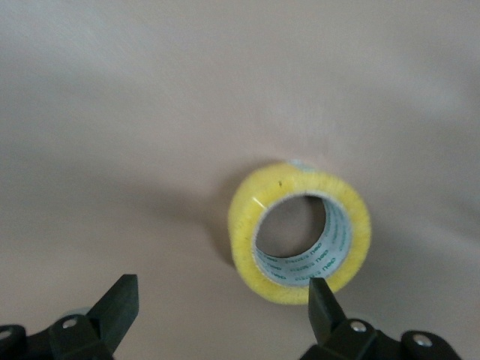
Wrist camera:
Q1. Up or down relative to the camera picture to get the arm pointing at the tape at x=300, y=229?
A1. Camera frame says up.

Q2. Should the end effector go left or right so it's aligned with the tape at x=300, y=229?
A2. right

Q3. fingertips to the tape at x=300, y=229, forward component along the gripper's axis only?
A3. 10.0 cm more.

